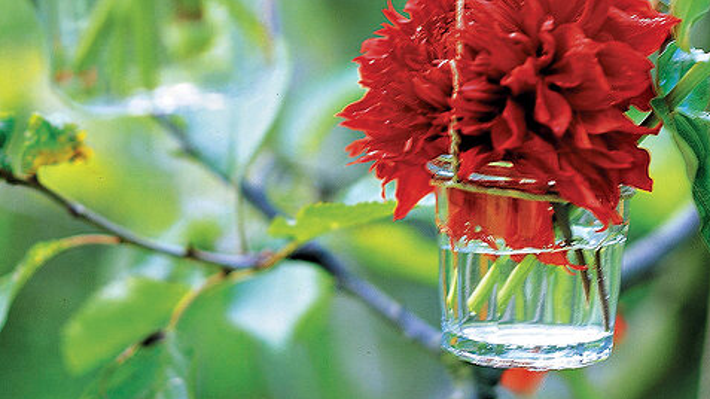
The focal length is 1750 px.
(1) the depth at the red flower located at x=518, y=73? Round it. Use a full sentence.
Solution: The photo places the red flower located at x=518, y=73 at a depth of 50 cm.
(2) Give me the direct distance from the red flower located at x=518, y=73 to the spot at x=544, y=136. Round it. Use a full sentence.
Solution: The real-world distance between the red flower located at x=518, y=73 and the spot at x=544, y=136 is approximately 2 cm.
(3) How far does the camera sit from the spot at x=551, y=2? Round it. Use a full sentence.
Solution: The distance between the lens and the spot at x=551, y=2 is 51 cm.
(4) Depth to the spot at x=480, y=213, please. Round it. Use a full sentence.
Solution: Along the camera's viewing axis, the spot at x=480, y=213 is 54 cm out.
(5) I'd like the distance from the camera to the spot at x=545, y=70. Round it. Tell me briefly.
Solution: The spot at x=545, y=70 is at a depth of 50 cm.
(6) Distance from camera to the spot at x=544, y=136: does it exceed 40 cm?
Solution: yes
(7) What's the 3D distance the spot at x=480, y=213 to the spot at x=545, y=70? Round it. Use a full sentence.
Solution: In the real scene, the spot at x=480, y=213 and the spot at x=545, y=70 are separated by 6 cm, point to point.
